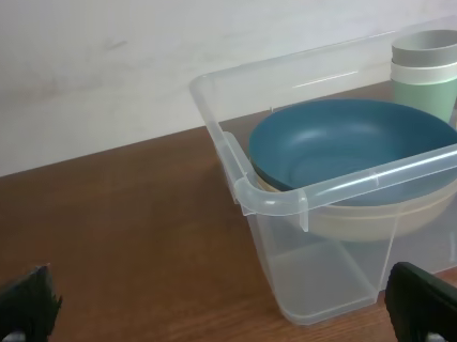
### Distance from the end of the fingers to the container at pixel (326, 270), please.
The gap is 0.164 m.

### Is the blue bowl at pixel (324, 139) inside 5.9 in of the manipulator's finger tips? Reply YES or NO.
NO

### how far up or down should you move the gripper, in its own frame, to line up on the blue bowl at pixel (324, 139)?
The gripper should go 0.090 m down.

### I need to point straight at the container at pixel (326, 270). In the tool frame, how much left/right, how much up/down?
It's 0.071 m right and 0.101 m down in the gripper's frame.

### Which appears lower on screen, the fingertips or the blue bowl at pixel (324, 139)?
The fingertips are lower in the shot.

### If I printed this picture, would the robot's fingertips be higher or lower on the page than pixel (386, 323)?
The robot's fingertips are higher in the picture.

